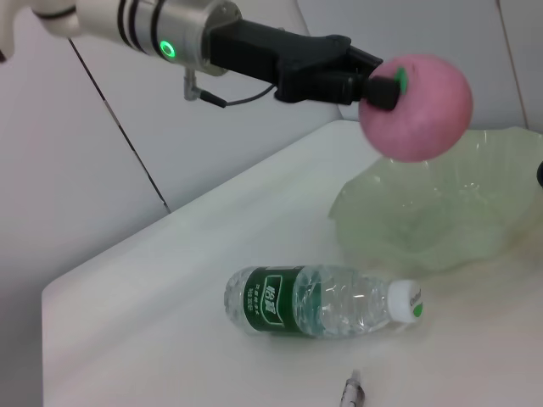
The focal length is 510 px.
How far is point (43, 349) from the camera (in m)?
0.641
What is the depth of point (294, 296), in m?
0.429
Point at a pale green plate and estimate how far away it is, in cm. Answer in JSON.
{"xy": [439, 214], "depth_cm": 54.1}
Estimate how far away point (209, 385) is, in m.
0.456
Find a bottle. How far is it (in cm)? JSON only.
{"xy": [319, 301], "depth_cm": 41.8}
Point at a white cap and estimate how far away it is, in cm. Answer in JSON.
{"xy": [404, 296], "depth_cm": 39.0}
